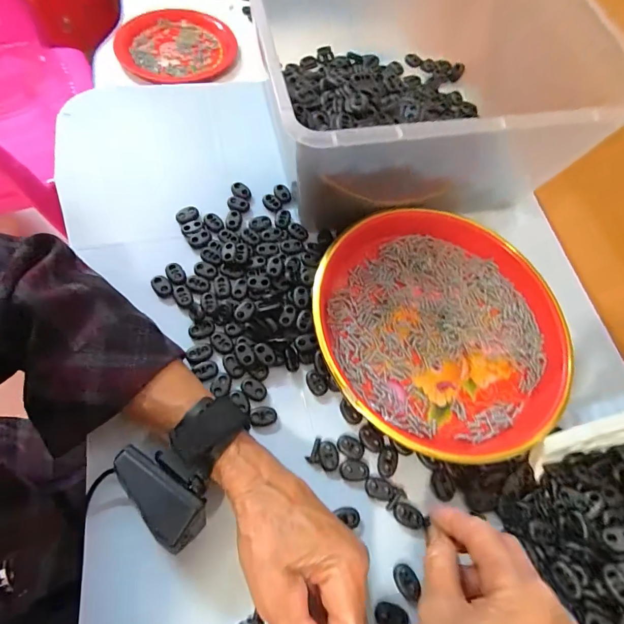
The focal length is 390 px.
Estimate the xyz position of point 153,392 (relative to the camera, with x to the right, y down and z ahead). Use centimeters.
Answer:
(-10.5, 5.3, 25.6)

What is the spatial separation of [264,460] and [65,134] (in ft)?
1.347

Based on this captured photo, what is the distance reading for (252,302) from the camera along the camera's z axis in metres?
0.332

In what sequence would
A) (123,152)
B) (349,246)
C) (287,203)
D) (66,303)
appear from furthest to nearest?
(123,152) > (287,203) > (349,246) > (66,303)

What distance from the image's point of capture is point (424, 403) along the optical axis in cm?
30.6

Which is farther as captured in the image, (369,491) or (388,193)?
(388,193)

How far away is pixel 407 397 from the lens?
0.304m

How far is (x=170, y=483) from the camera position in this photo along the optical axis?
244 mm

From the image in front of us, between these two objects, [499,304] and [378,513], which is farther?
[499,304]

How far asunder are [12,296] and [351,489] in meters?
0.262

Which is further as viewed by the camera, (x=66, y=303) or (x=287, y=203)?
(x=287, y=203)

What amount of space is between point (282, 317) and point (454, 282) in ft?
0.541

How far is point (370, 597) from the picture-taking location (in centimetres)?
26.1

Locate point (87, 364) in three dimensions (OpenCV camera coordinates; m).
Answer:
(-0.145, 0.034, 0.249)

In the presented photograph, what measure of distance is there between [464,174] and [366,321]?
5.92 inches

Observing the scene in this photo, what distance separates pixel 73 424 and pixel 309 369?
172 millimetres

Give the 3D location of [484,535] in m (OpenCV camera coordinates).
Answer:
(0.097, 0.125, 0.217)

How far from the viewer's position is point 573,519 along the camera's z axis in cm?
27.4

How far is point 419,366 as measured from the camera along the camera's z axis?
1.041 feet

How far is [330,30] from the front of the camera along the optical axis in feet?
2.437

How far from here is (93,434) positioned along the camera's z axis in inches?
11.22

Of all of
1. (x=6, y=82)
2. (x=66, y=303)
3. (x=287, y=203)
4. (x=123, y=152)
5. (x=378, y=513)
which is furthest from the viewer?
(x=6, y=82)

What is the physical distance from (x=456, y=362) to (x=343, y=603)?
0.196m
